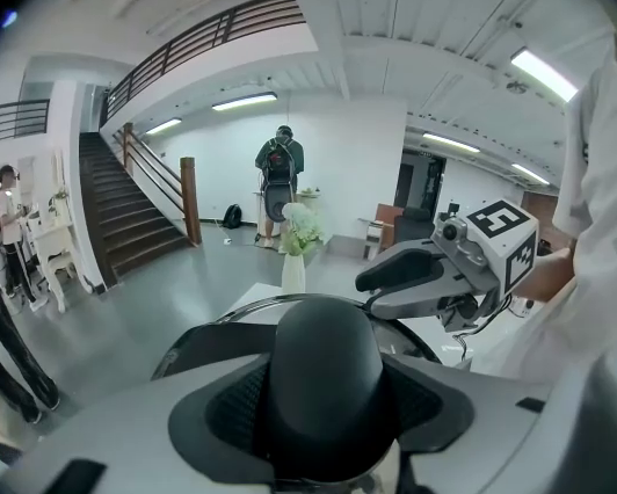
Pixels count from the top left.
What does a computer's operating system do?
It manages the hardware and lets other programs run.

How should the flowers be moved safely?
Hold the vase upright and lift gently.

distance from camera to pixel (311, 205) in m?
I'd estimate 2.80 m.

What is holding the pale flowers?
The pale flowers are in a white vase.

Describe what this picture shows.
A wide-angle view from a gripper shows a bright indoor space with a dark staircase, flowers, another gripper device with black-and-white markers, and several people.

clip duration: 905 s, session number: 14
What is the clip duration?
905 seconds

